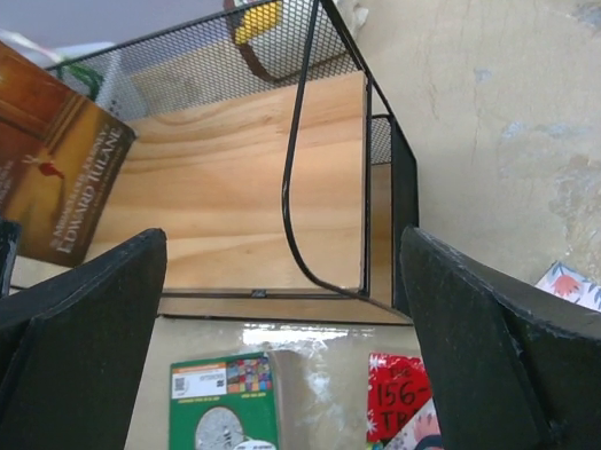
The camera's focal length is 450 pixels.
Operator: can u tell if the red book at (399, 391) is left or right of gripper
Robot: right
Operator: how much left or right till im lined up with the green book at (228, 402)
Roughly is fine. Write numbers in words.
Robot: left by fifty-two millimetres
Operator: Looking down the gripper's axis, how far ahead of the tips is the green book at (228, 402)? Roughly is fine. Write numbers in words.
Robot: twenty-nine millimetres
